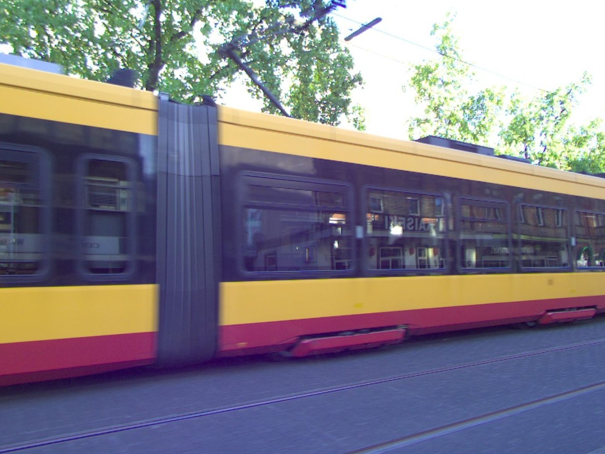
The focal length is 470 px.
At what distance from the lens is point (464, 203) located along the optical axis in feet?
27.4

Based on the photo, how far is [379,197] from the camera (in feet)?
23.6

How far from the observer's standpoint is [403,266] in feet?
24.0

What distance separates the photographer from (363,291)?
22.5 feet

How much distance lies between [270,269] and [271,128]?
177 cm

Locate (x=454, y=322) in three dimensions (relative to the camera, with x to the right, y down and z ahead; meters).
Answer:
(2.60, 1.57, 8.08)

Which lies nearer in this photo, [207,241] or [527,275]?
[207,241]

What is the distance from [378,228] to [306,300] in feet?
5.48

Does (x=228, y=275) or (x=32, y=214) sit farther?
(x=32, y=214)

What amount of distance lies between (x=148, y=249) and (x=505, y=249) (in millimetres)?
10437

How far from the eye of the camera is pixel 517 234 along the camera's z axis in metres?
9.27

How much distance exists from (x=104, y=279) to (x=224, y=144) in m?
2.11

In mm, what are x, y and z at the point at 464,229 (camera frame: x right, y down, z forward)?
(2801, 43, 8258)

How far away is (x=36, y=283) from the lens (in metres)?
4.44

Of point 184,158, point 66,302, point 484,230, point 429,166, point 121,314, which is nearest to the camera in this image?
point 66,302

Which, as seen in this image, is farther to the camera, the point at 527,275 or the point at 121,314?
the point at 527,275

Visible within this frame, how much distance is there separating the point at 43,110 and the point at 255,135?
2.47 metres

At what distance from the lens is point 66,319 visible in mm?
4576

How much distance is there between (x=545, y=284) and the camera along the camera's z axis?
9.65 m

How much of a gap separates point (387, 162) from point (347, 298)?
2.11m

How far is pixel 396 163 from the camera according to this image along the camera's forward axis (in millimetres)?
7417

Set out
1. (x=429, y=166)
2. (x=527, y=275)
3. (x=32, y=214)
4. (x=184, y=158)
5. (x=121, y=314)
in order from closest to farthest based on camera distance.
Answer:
(x=121, y=314) < (x=184, y=158) < (x=32, y=214) < (x=429, y=166) < (x=527, y=275)

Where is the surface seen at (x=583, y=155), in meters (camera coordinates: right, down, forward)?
(20.93, -5.12, 36.01)
